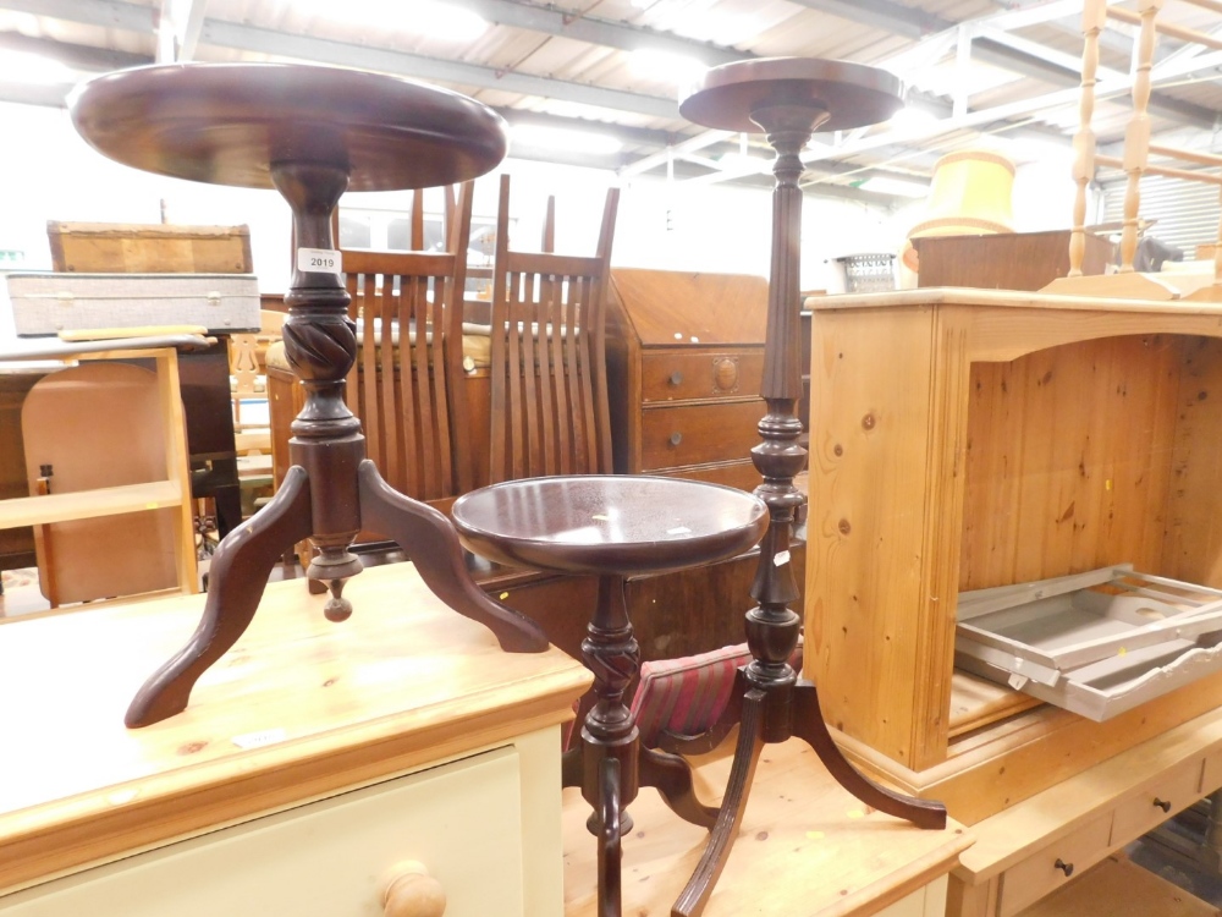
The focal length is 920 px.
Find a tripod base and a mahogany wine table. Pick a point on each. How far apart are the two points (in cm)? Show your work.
Tripod base: pixel (289, 528), depth ~ 72.9 cm
Mahogany wine table: pixel (319, 333), depth ~ 72.1 cm
Offset in the image plane ~ 15.6 cm
Depth offset = 72.9 - 72.1 = 0.8 cm
Total distance = sqrt(offset in the image plane**2 + depth offset**2) = sqrt(15.6**2 + 0.8**2) = 15.6 cm
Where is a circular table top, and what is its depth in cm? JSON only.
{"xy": [285, 122], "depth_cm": 63.2}
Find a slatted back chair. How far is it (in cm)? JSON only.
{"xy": [413, 361], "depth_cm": 165.1}
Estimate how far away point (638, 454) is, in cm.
175.0
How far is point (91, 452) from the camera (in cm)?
184.1
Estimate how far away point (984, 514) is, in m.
1.40
